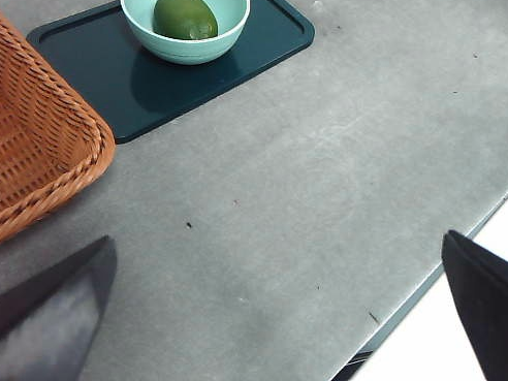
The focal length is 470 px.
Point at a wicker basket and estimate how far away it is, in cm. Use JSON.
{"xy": [29, 144], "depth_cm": 38.9}
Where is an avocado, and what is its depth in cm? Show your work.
Pixel: (183, 17)
Edges: (154, 14), (213, 14)
Size in pixels = 213 - 154 = 59 px
Real size ~ 5.8 cm
Distance = focal length * real size / size in pixels = 470 * 5.8 / 59 = 46.2 cm
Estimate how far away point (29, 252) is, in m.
0.346
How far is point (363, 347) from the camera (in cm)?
34.5
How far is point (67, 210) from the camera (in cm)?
37.0
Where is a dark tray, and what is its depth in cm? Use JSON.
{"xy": [139, 91], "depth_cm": 44.8}
